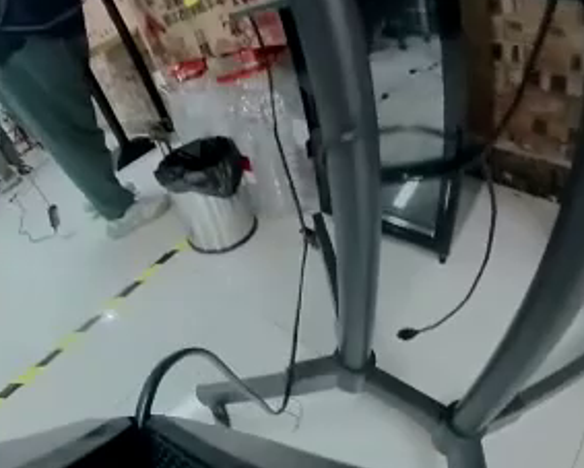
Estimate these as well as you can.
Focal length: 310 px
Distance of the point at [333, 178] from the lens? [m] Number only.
0.312
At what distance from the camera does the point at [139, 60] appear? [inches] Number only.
47.8
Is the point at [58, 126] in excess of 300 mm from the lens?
yes
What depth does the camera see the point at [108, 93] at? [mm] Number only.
2106
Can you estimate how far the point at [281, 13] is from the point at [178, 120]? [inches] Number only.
19.7
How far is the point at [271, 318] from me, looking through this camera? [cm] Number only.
75.2
